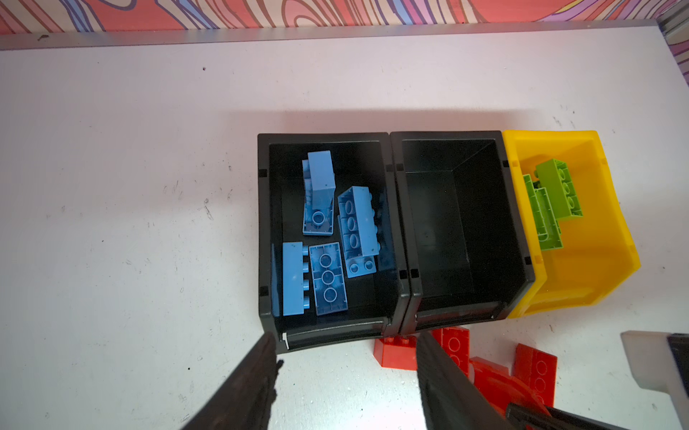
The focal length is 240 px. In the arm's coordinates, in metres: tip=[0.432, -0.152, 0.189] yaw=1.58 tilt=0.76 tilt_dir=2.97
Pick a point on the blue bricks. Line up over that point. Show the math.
Blue bricks: at (327, 278)
Going straight down, the gripper lands at: (320, 309)
Gap right in the image ≈ 0.007 m
Gap up in the image ≈ 0.028 m
Image right, in the arm's axes = (cos(yaw), sin(yaw)) = (cos(1.58), sin(1.58)) = (-0.009, 1.000)
Image up, in the arm's axes = (-sin(yaw), cos(yaw)) = (-1.000, -0.009)
Move = gap right × image right + gap up × image up = 0.007 × (-0.009, 1.000) + 0.028 × (-1.000, -0.009) = (-0.028, 0.007) m
Target = tip + move = (0.432, -0.152) + (-0.028, 0.007) = (0.404, -0.145) m
Length of the move = √((-0.028)² + 0.007²) = 0.029 m
Lined up already (within 0.02 m)? 0.029 ≥ 0.02, so no
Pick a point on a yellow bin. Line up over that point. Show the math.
Yellow bin: at (596, 267)
Going straight down, the gripper lands at: (320, 309)
Gap right in the image ≈ 0.311 m
Gap up in the image ≈ 0.038 m
Image right, in the arm's axes = (cos(yaw), sin(yaw)) = (cos(1.58), sin(1.58)) = (-0.009, 1.000)
Image up, in the arm's axes = (-sin(yaw), cos(yaw)) = (-1.000, -0.009)
Move = gap right × image right + gap up × image up = 0.311 × (-0.009, 1.000) + 0.038 × (-1.000, -0.009) = (-0.041, 0.311) m
Target = tip + move = (0.432, -0.152) + (-0.041, 0.311) = (0.391, 0.159) m
Length of the move = √((-0.041)² + 0.311²) = 0.314 m
Lined up already (within 0.02 m)? 0.314 ≥ 0.02, so no
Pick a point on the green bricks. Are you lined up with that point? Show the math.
Green bricks: at (555, 190)
Going straight down, the gripper lands at: (320, 309)
Gap right in the image ≈ 0.260 m
Gap up in the image ≈ 0.117 m
Image right, in the arm's axes = (cos(yaw), sin(yaw)) = (cos(1.58), sin(1.58)) = (-0.009, 1.000)
Image up, in the arm's axes = (-sin(yaw), cos(yaw)) = (-1.000, -0.009)
Move = gap right × image right + gap up × image up = 0.260 × (-0.009, 1.000) + 0.117 × (-1.000, -0.009) = (-0.119, 0.259) m
Target = tip + move = (0.432, -0.152) + (-0.119, 0.259) = (0.313, 0.107) m
Length of the move = √((-0.119)² + 0.259²) = 0.285 m
Lined up (within 0.02 m)? 0.285 ≥ 0.02, so no
